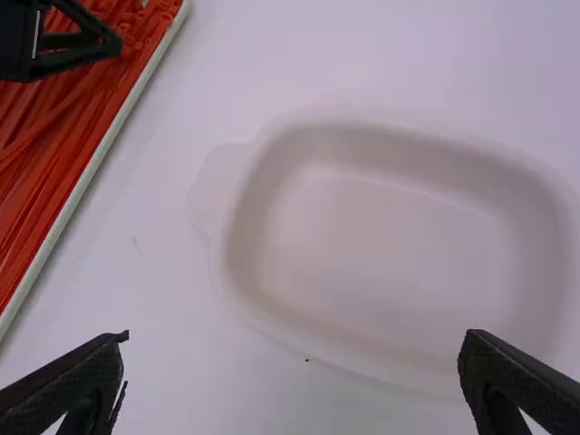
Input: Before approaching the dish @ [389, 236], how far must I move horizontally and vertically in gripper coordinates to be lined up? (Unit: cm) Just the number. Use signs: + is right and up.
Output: [6, -4]
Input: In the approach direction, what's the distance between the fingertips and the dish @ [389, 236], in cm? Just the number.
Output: 14
